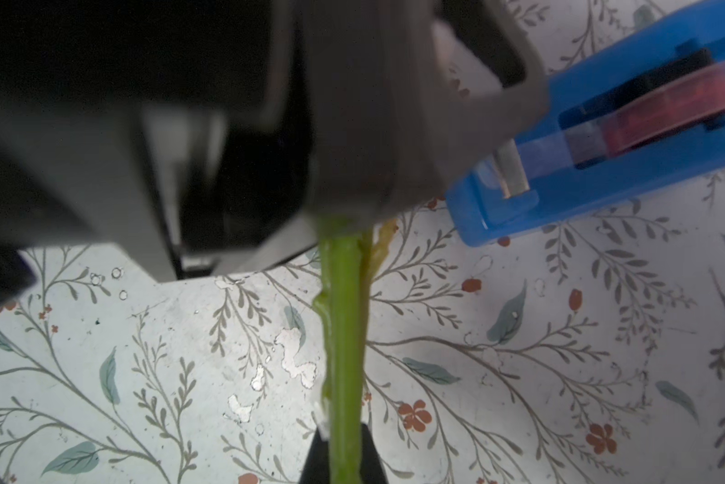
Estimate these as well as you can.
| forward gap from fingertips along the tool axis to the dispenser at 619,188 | 5 cm |
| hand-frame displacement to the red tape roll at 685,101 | right: 11 cm, then up: 9 cm, then forward: 5 cm |
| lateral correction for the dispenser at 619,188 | right |
